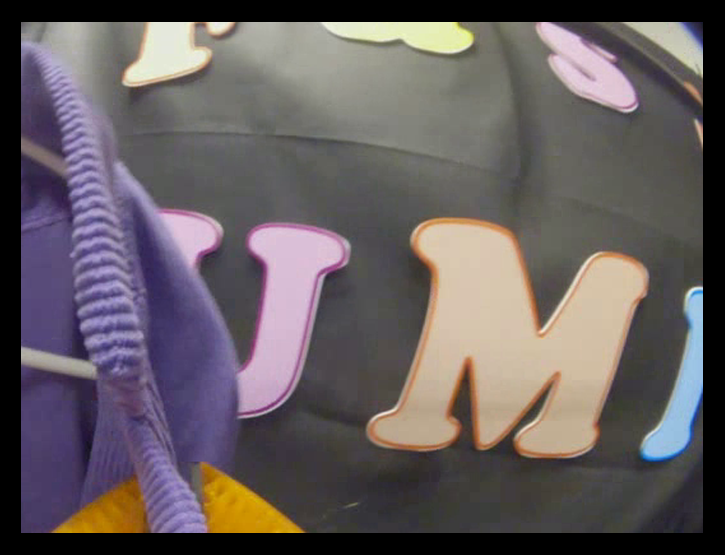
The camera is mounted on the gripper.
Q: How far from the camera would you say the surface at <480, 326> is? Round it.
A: 47 centimeters.
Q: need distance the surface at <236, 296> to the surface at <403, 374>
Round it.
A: 23 centimeters.
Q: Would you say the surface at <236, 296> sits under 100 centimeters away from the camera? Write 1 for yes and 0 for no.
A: 1
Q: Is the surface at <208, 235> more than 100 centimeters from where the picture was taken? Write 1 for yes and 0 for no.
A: 0
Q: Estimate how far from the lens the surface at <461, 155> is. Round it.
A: 50 centimeters.
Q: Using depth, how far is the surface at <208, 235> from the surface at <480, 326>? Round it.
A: 36 centimeters.
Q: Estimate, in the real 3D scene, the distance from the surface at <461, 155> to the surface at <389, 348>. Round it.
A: 29 centimeters.
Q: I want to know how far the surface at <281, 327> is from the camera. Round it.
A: 48 centimeters.
